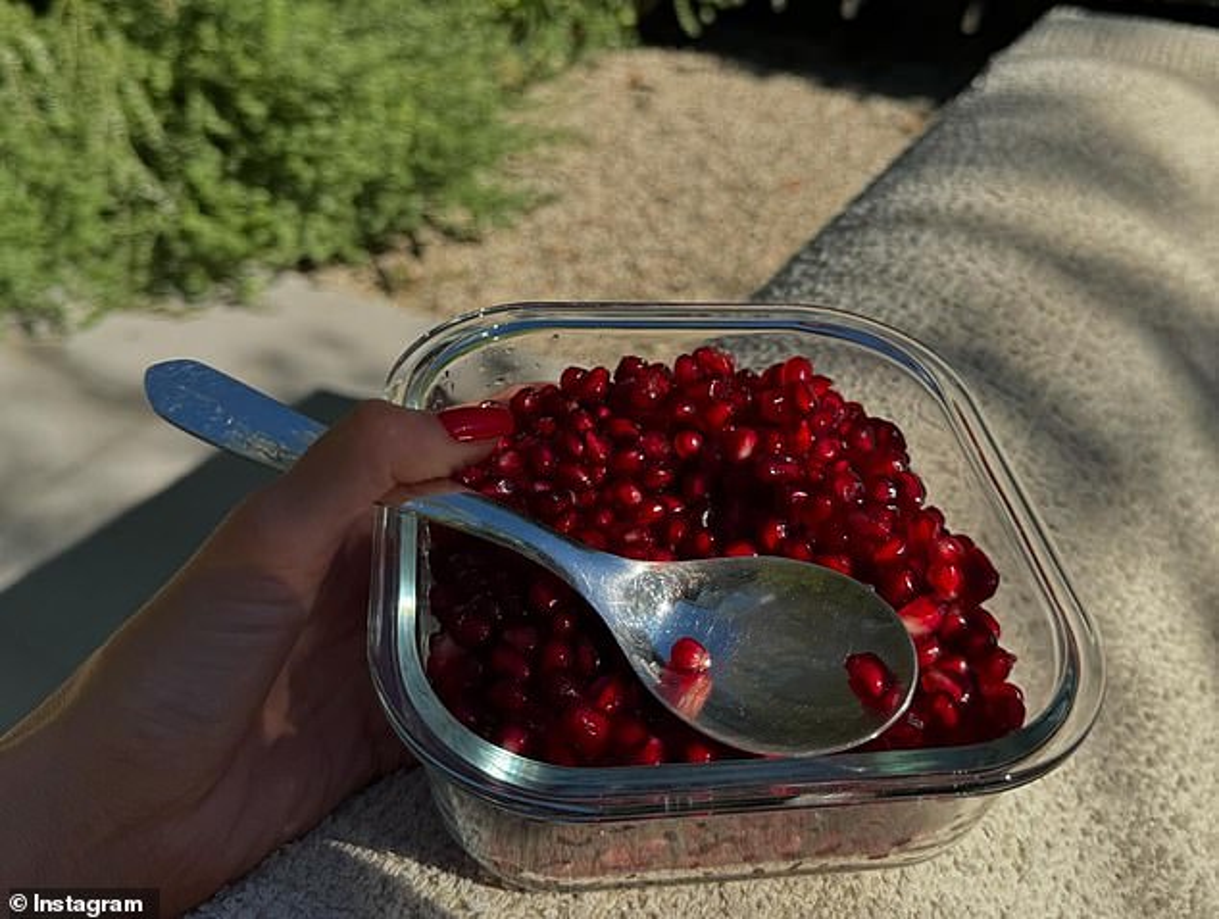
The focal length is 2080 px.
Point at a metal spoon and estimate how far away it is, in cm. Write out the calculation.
Position in the image: (641, 598)
Edge pixels: (145, 379), (900, 708)
Size in the image = sqrt((900 - 145)^2 + (708 - 379)^2) = 824 px
True size: about 17.6 cm
Distance = focal length * true size / size in the image = 2080 * 17.6 / 824 = 44.4 cm
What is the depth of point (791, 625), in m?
0.442
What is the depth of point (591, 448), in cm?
47.4
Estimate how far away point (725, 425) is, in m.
0.482
